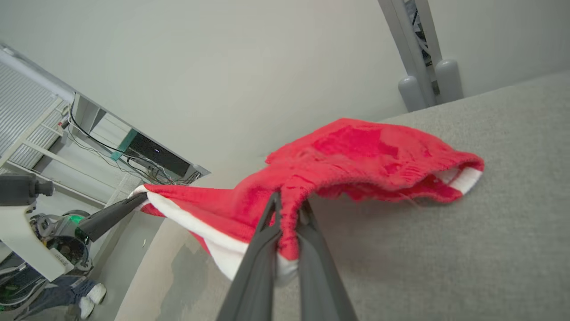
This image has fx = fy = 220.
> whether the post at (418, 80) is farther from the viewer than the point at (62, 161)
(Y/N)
N
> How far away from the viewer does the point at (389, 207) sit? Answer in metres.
0.196m
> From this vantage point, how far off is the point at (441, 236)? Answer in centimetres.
15.8cm
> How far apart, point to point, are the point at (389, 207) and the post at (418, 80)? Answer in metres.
0.398m
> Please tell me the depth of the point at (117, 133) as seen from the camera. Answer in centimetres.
193.4cm
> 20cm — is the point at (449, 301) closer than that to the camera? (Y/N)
Y
